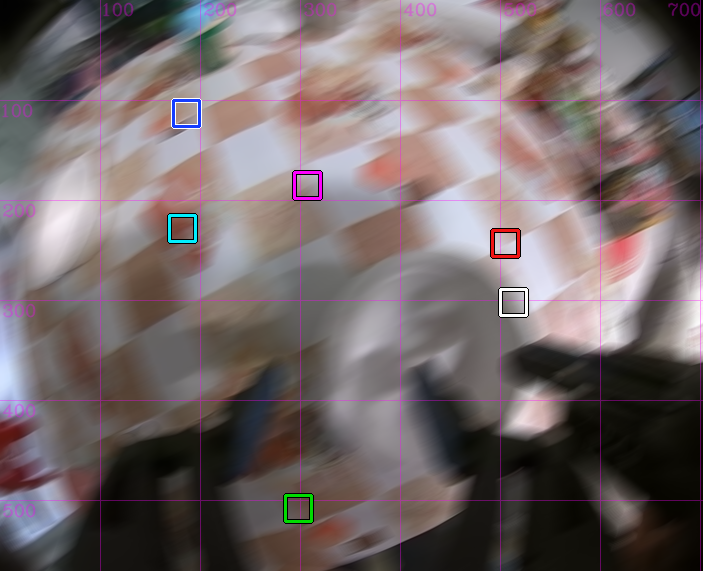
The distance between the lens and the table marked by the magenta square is 214 mm.
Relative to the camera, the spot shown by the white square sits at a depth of 160 mm.
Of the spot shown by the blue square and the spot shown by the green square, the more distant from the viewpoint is the spot shown by the blue square.
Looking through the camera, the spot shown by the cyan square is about 200 mm away.
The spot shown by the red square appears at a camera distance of 223 mm.
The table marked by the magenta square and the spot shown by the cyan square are 116 mm apart.
